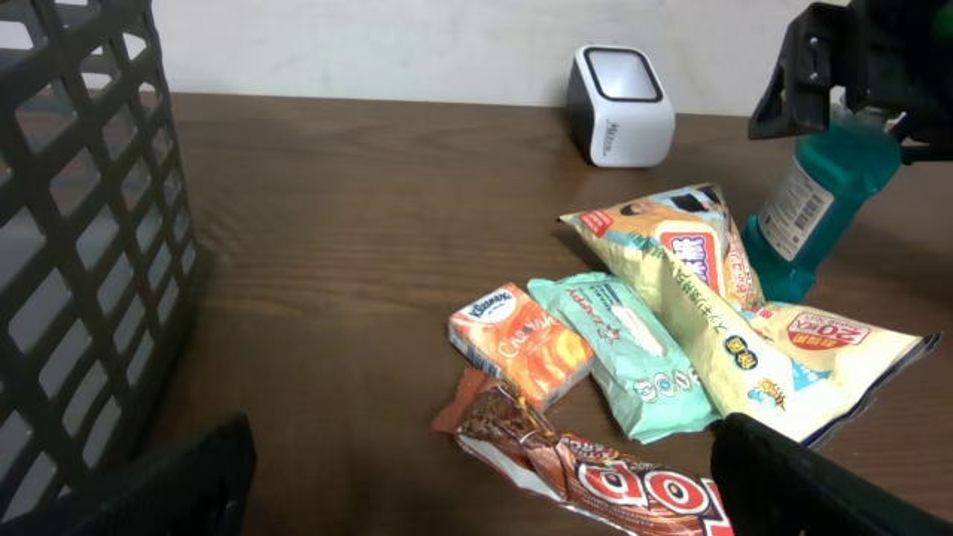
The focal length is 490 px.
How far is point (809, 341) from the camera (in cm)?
27.9
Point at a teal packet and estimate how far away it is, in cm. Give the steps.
Position in the image: (644, 371)
Edge pixels: (574, 275), (680, 430)
Size in the image = √((680 − 574)² + (430 − 275)²) = 188 px
Real size ≈ 11.1 cm
Depth = focal length × real size / size in the image = 490 × 11.1 / 188 = 28.9 cm
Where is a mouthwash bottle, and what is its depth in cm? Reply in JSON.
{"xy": [845, 166], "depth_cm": 28.9}
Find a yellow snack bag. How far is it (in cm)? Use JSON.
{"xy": [792, 362], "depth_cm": 25.8}
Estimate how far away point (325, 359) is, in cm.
29.1
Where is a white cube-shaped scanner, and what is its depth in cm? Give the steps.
Position in the image: (617, 99)
Edge pixels: (568, 106), (670, 106)
Size in the image = 670 − 568 = 102 px
Real size ≈ 10.9 cm
Depth = focal length × real size / size in the image = 490 × 10.9 / 102 = 52.4 cm
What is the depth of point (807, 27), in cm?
26.3
